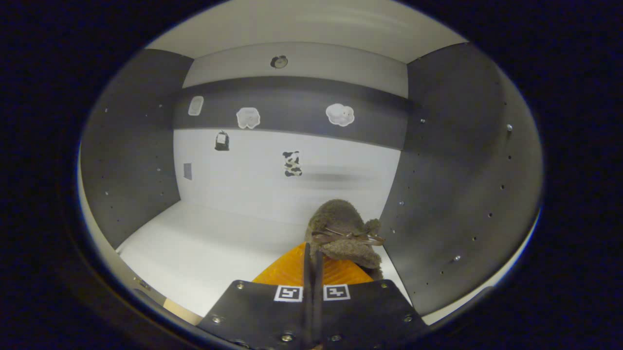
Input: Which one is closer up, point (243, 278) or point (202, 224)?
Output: Point (243, 278)
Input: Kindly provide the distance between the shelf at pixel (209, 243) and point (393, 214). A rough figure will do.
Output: About 341 mm
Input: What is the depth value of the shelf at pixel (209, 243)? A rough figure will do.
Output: About 207 mm
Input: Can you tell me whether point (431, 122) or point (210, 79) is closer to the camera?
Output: Point (431, 122)
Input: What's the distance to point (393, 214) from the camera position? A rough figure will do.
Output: About 256 mm
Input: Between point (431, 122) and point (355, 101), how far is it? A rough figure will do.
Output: About 128 mm
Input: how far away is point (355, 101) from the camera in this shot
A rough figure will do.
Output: About 218 mm
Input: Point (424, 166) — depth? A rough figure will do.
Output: About 184 mm
